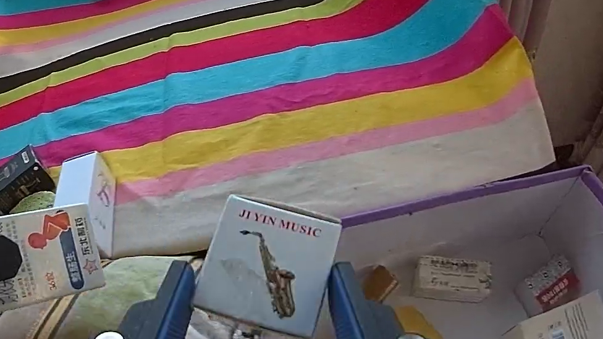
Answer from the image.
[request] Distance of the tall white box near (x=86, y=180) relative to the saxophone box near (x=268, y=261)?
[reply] Approximately 22.4 centimetres
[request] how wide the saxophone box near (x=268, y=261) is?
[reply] Approximately 3.8 centimetres
